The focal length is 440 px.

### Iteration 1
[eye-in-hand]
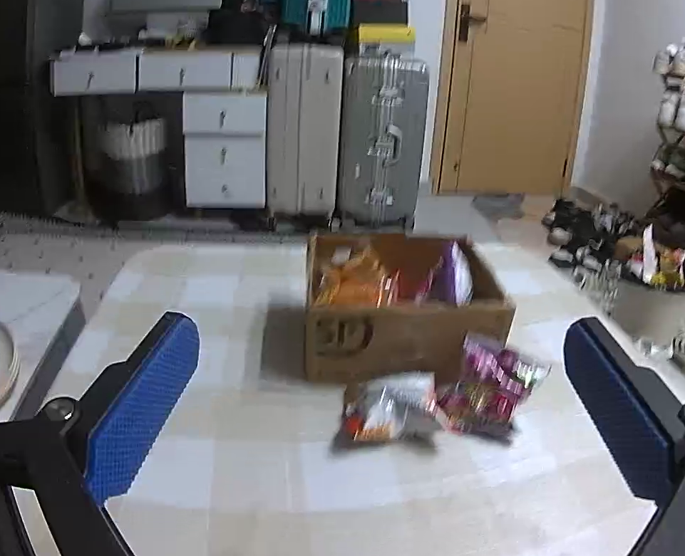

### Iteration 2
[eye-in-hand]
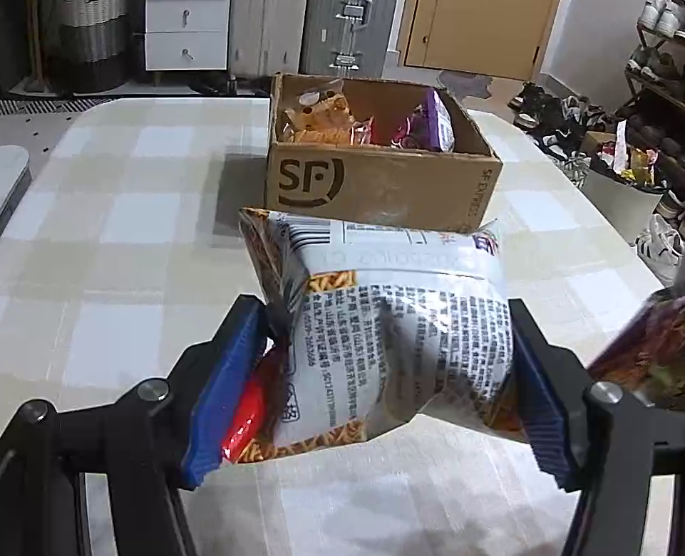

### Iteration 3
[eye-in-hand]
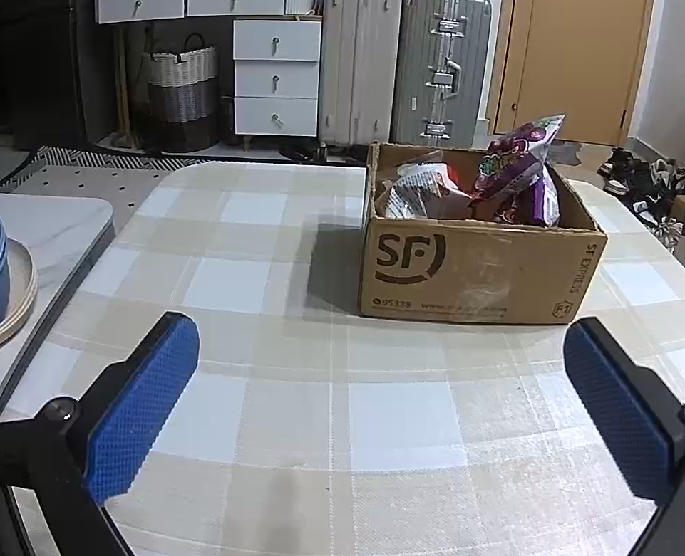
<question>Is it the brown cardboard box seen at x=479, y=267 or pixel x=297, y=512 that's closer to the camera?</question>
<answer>Pixel x=297, y=512</answer>
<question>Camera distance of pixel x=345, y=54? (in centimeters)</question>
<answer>175 centimeters</answer>
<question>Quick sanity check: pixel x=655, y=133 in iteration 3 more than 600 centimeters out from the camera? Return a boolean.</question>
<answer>False</answer>
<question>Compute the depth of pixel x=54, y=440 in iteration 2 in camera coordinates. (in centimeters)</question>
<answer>7 centimeters</answer>
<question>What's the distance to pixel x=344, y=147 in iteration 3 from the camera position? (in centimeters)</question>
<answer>205 centimeters</answer>
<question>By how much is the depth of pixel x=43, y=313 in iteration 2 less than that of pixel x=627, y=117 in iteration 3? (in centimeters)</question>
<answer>223 centimeters</answer>
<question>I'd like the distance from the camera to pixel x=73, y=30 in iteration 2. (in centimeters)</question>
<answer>157 centimeters</answer>
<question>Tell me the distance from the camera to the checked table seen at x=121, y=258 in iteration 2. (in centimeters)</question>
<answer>39 centimeters</answer>
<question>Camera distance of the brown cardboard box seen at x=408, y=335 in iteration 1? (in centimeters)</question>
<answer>50 centimeters</answer>
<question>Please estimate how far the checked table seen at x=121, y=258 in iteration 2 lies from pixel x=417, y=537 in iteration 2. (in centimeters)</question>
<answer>35 centimeters</answer>
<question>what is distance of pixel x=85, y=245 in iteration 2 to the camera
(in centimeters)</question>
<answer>40 centimeters</answer>
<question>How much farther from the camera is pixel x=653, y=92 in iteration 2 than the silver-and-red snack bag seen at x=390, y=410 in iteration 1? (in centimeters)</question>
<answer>134 centimeters</answer>
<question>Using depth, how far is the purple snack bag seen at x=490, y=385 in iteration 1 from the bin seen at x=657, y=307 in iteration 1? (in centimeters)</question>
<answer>112 centimeters</answer>
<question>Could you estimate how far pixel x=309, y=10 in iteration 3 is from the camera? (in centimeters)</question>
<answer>162 centimeters</answer>
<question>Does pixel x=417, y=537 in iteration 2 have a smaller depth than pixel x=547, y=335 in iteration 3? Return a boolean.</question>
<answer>True</answer>
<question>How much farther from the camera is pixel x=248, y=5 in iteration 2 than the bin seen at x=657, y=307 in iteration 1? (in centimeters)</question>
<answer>61 centimeters</answer>
